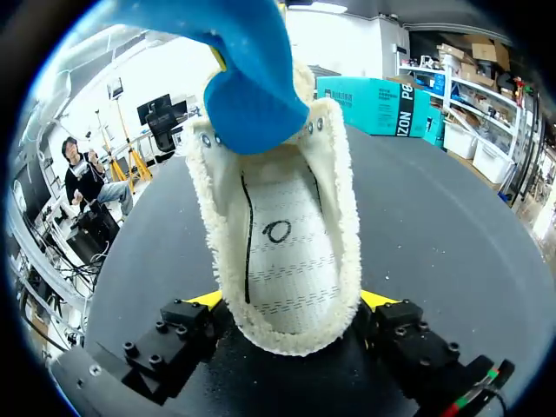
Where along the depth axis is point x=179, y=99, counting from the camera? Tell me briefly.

About 84.9 inches.

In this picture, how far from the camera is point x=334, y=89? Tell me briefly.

17.2 inches from the camera.

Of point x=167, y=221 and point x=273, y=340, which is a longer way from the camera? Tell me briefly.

It's point x=167, y=221.

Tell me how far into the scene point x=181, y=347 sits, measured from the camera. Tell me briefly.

1.7 inches.

